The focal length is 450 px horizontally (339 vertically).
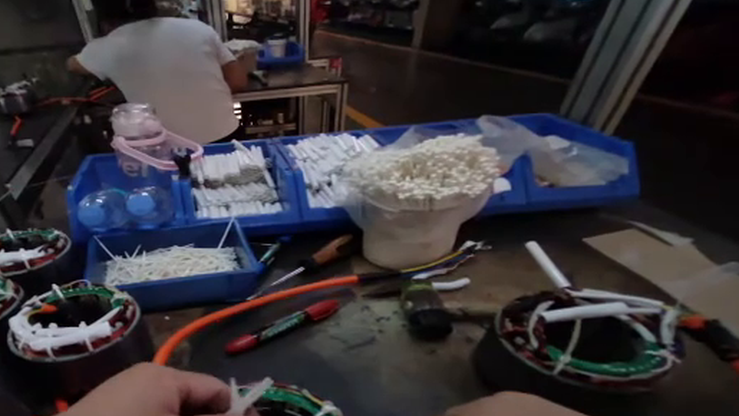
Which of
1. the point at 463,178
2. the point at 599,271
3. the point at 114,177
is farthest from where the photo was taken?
the point at 114,177

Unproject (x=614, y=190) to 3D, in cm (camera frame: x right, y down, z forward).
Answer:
(32.7, -2.3, 78.1)

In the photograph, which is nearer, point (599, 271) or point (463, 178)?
point (463, 178)

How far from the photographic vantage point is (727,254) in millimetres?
713

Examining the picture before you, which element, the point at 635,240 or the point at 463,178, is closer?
the point at 463,178

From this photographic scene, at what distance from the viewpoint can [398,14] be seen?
6671 mm

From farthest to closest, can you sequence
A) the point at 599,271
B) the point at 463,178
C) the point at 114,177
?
the point at 114,177
the point at 599,271
the point at 463,178

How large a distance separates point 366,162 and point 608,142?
1.439ft

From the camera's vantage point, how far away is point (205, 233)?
0.57m

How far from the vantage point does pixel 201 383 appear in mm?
209

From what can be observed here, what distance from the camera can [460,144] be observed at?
1.683 feet

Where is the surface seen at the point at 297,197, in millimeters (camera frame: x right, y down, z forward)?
(-98, -20, 619)

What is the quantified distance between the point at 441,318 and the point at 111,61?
4.405 ft

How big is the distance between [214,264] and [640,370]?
1.372 feet

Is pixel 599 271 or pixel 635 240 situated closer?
pixel 599 271

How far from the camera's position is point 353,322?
481 millimetres

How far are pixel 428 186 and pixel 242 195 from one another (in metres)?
0.30

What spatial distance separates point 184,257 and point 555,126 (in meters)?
0.68

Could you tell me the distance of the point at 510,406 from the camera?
24.4 cm

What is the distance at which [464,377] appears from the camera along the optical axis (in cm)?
42.5

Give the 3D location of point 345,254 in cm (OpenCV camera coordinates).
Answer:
(-3.2, 8.0, 60.9)

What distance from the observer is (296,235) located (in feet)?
2.11

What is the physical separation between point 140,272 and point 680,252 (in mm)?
666
